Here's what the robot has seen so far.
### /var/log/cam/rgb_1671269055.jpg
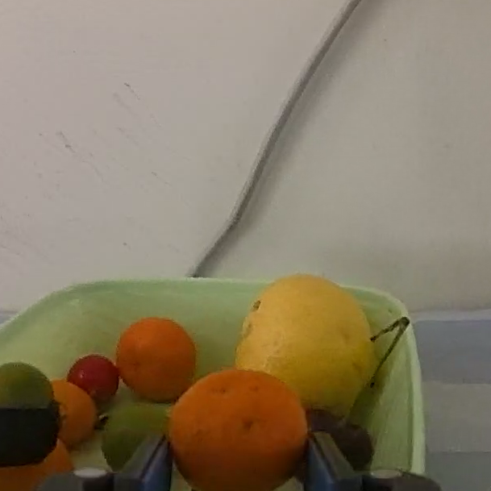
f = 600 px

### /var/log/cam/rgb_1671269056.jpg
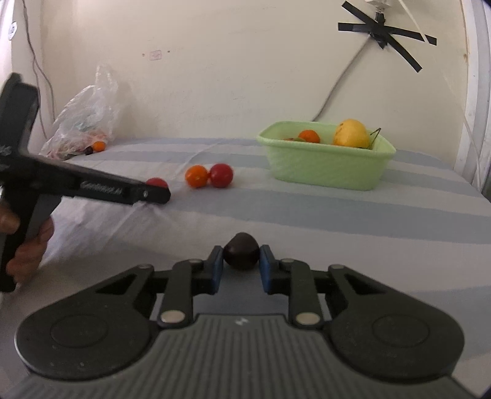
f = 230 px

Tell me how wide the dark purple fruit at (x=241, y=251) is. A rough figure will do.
2 cm
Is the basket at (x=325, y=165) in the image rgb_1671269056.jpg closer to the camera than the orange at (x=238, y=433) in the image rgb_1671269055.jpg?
Nope
